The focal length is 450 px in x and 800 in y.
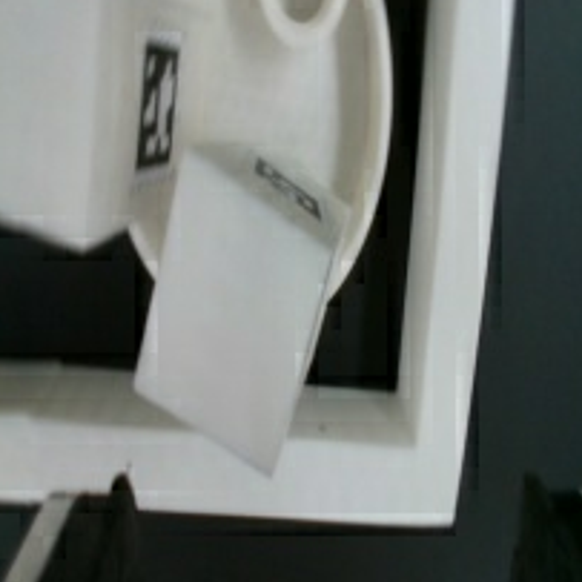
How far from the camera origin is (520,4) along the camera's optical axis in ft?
0.608

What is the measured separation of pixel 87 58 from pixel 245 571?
166mm

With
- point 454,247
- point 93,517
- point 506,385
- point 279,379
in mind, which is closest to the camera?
point 93,517

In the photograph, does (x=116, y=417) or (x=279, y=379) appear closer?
(x=279, y=379)

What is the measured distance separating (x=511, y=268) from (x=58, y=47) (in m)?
0.185

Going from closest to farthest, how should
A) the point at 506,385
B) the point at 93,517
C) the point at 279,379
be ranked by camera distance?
the point at 93,517
the point at 279,379
the point at 506,385

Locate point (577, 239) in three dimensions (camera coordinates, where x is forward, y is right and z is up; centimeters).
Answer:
(20.4, 13.0, 1.3)

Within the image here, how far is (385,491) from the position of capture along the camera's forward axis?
0.186 meters

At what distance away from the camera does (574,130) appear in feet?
0.642

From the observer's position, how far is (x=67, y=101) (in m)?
0.096

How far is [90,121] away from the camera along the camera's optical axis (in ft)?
0.321

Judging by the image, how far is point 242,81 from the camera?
0.580 feet

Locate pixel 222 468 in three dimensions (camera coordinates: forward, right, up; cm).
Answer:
(18.0, -2.7, -4.0)

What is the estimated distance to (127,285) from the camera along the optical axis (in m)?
0.196

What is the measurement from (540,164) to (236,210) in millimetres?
157

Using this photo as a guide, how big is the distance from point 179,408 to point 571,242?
0.185m

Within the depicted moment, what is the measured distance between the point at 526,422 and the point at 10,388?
0.749ft

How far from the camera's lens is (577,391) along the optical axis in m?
0.217

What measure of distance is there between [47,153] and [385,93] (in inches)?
4.20

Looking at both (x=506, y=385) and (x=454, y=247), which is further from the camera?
(x=506, y=385)

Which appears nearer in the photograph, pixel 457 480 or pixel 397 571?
pixel 457 480

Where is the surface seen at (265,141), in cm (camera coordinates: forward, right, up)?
(18.1, -1.0, 3.4)

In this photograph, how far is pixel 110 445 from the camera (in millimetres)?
176
